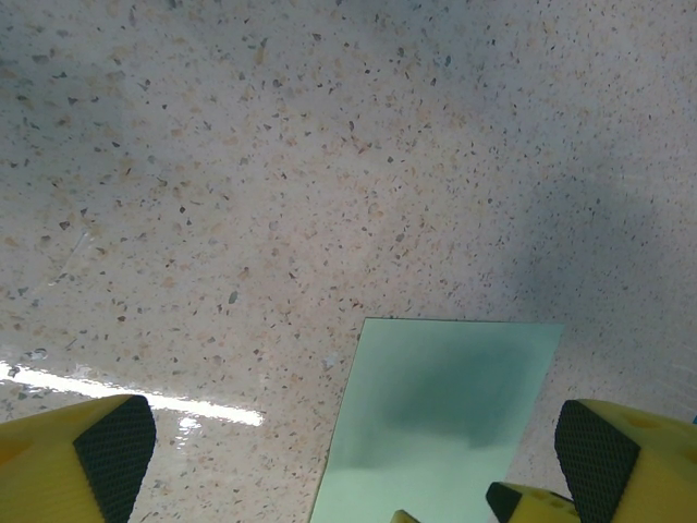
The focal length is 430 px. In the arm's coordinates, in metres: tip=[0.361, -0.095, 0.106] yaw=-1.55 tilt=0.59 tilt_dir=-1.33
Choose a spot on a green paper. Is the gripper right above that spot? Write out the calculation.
Green paper: at (441, 392)
Spot straight below the gripper: (224, 276)
Error right in the picture ≈ 0.127 m
Error up in the picture ≈ -0.107 m
Picture right, in the arm's axes = (cos(yaw), sin(yaw)) = (cos(-1.55), sin(-1.55)) = (0.021, -1.000)
Picture up, in the arm's axes = (-sin(yaw), cos(yaw)) = (1.000, 0.021)
Move = error right × picture right + error up × picture up = 0.127 × (0.021, -1.000) + (-0.107) × (1.000, 0.021) = (-0.104, -0.129) m
New position = tip + move = (0.361, -0.095) + (-0.104, -0.129) = (0.257, -0.224) m
Distance to move = √((-0.104)² + (-0.129)²) = 0.166 m
Lined up (within 0.02 m)? 0.166 ≥ 0.02, so no
